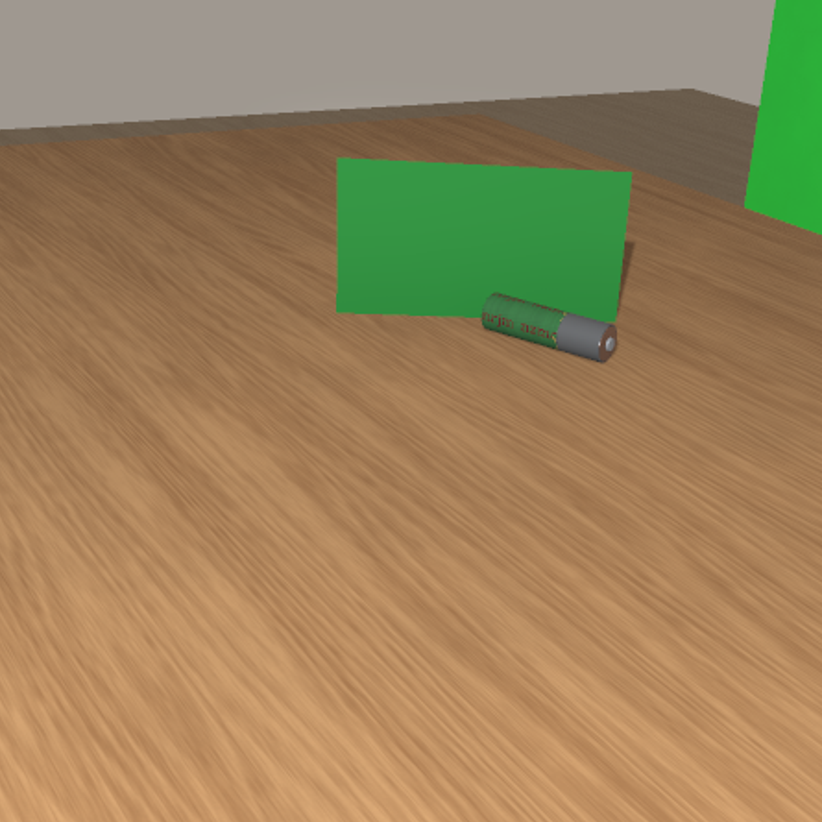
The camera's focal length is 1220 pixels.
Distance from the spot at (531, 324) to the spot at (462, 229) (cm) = 5
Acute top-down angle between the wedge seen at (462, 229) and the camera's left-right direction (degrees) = 1
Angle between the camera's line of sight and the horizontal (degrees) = 25
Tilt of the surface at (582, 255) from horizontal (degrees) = 90
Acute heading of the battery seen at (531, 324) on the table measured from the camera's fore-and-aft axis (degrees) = 54
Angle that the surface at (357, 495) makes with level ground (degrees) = 0
